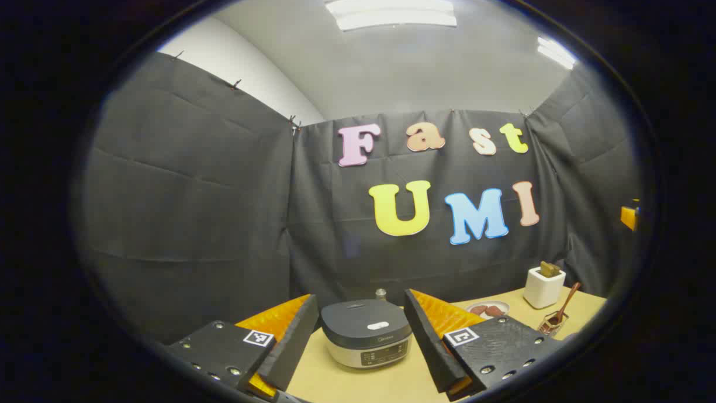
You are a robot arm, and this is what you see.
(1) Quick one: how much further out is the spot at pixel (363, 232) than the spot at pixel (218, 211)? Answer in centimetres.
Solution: Approximately 31.2 centimeters.
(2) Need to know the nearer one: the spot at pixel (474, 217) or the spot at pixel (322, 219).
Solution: The spot at pixel (474, 217).
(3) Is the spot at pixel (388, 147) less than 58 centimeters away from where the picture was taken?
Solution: No.
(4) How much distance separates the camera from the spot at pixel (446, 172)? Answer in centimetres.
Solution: Approximately 100.6 centimeters.
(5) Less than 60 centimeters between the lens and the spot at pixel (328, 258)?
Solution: No.
